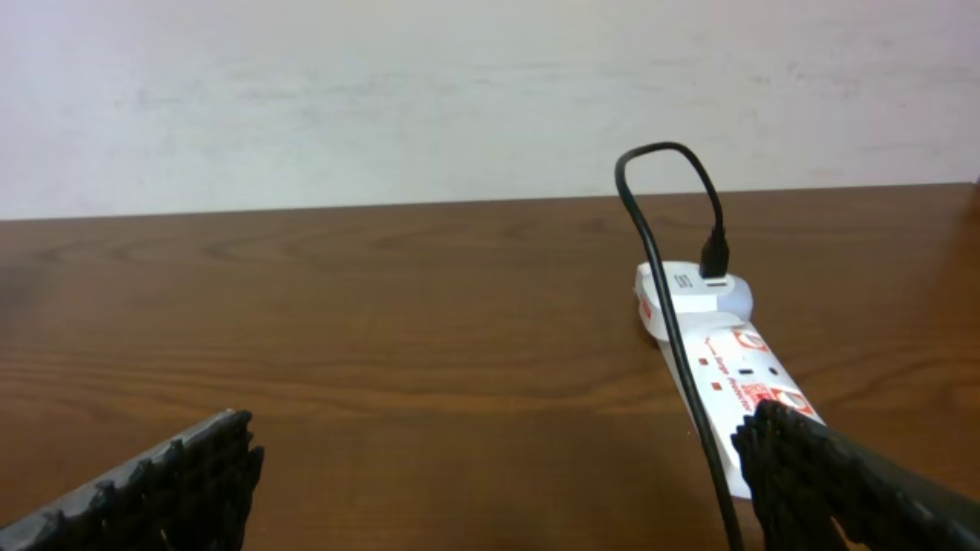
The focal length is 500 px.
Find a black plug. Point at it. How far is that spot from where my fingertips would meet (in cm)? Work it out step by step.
Where the fingertips would meet: pixel (484, 455), depth ≈ 9.5 cm
Black plug: pixel (715, 247), depth ≈ 32.8 cm
Ahead = object depth - fingertip depth = 32.8 - 9.5 = 23.3 cm
Right of the fingertips ≈ 15.3 cm
Down from the fingertips ≈ -5.2 cm
Straight-line distance = √(ahead² + right² + down²) = √(23.3² + 15.3² + (-5.2)²) = 28.4 cm
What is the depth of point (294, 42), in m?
0.54
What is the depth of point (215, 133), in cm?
59.0
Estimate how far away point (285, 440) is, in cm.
31.3
